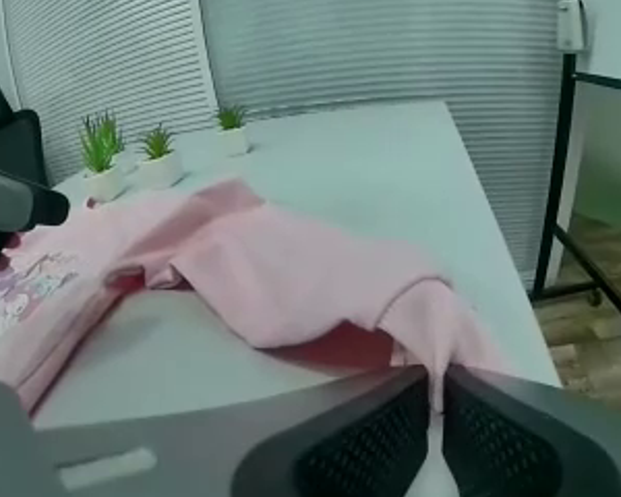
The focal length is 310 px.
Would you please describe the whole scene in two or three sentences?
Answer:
A pink garment with a printed design is spread across a white table, and a dark gripper in the foreground is holding one end of it. Small green potted plants in white pots stand towards the back of the table. Behind it are closed blinds, with a black metal frame and a wood-look floor to the right.
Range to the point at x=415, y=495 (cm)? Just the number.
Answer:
9.7
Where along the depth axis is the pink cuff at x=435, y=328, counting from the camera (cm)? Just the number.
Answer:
11.7
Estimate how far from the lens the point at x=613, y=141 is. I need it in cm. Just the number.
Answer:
67.4
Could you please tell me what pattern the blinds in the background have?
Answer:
Narrow horizontal slats
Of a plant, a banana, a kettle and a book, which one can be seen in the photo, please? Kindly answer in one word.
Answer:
Plant
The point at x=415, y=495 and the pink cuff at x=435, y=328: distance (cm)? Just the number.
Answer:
6.5
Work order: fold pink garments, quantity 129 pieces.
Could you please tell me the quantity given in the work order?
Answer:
129 pieces
